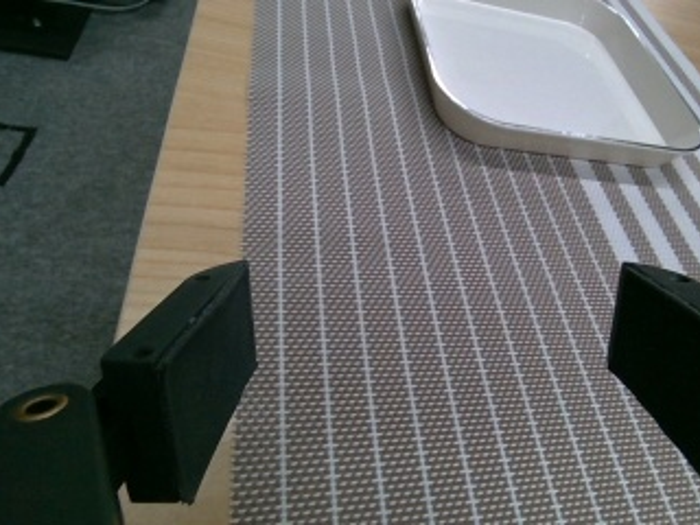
Operator: Quick one: depth of the placemat at column 421, row 318? Reply in plain English.
Robot: The depth is 15.8 cm.
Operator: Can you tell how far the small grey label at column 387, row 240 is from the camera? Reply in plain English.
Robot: This image doesn't seem to have a small grey label in it.
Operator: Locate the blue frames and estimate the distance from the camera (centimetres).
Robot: I don't see any blue frames in this image.
Operator: 50 cm — is pixel column 642, row 162 closer than that to the camera? Reply YES or NO.
Robot: YES
Operator: Locate a white plate with one point.
Robot: column 552, row 75
